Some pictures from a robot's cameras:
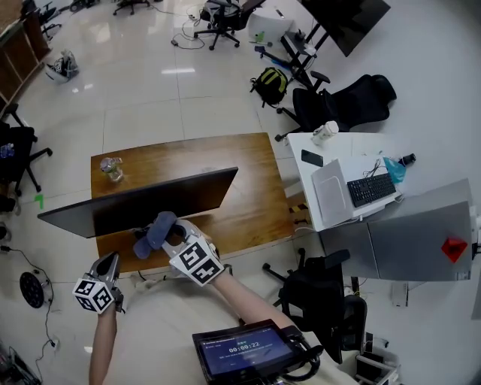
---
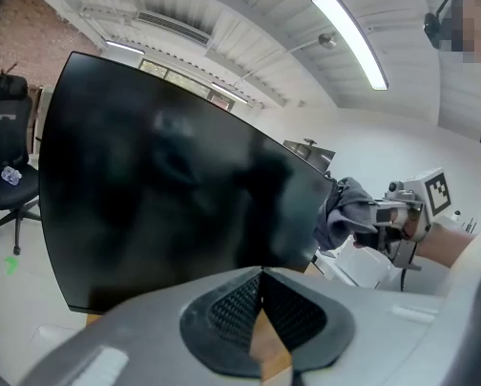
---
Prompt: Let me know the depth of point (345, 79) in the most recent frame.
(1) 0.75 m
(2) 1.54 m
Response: 2

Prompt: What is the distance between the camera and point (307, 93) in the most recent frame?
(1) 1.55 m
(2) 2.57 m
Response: 2

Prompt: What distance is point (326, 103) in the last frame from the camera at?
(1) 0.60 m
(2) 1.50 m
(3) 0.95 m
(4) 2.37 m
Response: 4

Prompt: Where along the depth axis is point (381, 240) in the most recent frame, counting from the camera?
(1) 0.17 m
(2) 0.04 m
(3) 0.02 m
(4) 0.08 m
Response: 1

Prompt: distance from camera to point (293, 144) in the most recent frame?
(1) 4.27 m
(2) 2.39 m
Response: 2

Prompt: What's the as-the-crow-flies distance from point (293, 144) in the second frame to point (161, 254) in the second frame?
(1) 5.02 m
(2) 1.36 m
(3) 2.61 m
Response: 3

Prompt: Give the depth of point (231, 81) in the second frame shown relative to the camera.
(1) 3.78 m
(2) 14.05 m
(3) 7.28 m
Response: 1

